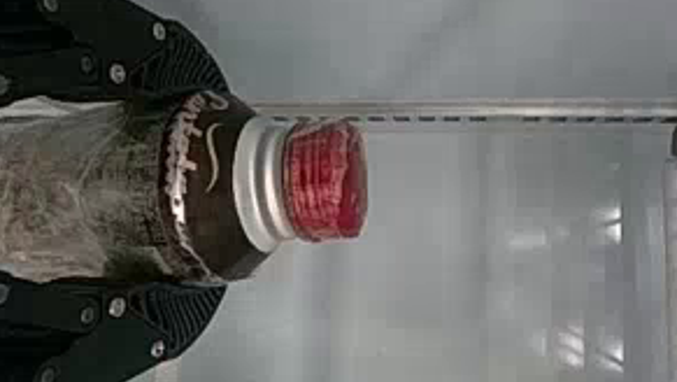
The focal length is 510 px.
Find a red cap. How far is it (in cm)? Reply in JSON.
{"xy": [324, 145], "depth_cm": 12.8}
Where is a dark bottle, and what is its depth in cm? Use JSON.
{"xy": [103, 194], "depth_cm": 12.4}
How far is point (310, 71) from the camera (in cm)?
22.7
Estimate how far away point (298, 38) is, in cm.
19.6
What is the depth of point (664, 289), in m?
0.28
